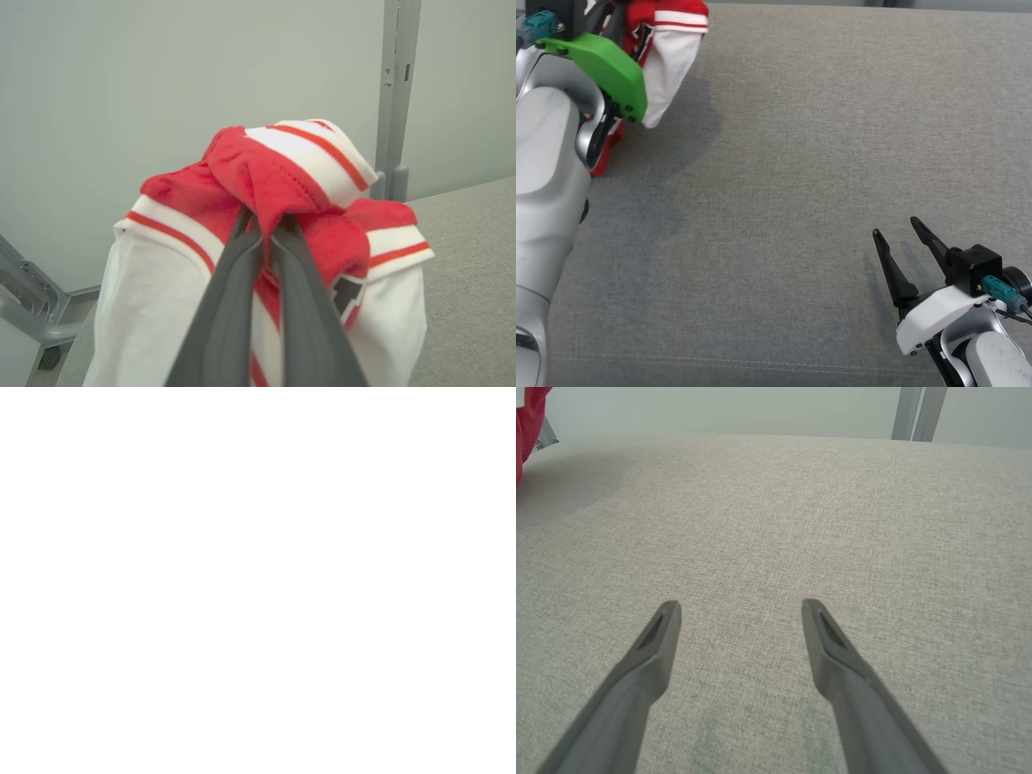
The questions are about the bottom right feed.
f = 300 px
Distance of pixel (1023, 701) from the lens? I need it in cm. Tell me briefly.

The depth at pixel (1023, 701) is 14.6 centimeters.

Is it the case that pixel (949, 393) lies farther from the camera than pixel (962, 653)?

yes

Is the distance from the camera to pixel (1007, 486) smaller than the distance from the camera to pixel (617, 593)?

no

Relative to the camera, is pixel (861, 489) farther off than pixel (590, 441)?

no

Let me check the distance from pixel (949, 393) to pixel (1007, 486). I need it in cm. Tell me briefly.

Pixel (949, 393) and pixel (1007, 486) sit about 41.4 centimeters from each other.

